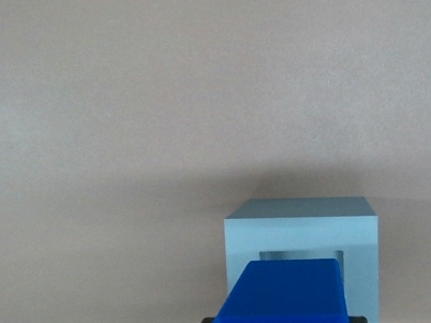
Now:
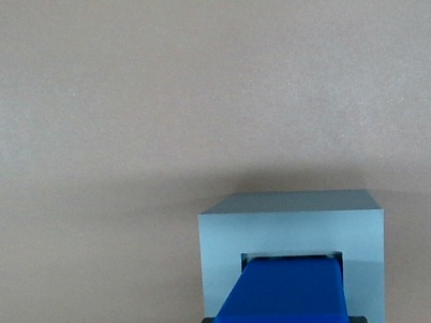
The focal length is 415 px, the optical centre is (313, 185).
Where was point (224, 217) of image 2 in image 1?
[244, 223]
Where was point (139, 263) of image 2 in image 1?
[166, 264]
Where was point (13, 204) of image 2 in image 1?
[55, 213]
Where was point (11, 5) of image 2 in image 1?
[54, 41]
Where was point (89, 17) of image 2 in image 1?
[121, 50]
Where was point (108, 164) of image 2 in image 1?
[139, 177]
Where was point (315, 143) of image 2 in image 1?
[320, 157]
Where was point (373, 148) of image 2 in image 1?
[371, 161]
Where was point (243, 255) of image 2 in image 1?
[260, 256]
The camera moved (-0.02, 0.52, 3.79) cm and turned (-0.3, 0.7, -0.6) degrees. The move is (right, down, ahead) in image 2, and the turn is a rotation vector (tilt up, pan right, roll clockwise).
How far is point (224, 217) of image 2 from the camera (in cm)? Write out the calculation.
In image 1: (244, 223)
Lens distortion: small
With the camera's turn undone = (244, 223) rotated by (0.3, -0.7, 0.6) degrees = (238, 220)
Parallax in x = 238 - 224 = 14 px
Pixels from centre = 238 - 313 = -75 px
Depth = (focal length * move right - pixels from centre * move ahead) / parallax = (415 * (-0.02) - (-75) * 3.79) / 14 = (-8.3 - (-284.25)) / 14 = 275.95 / 14 = 19.7 cm
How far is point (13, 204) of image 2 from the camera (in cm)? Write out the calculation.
In image 1: (55, 213)
Lens distortion: too large to triangulate
Estimated depth ≈ 28.2 cm
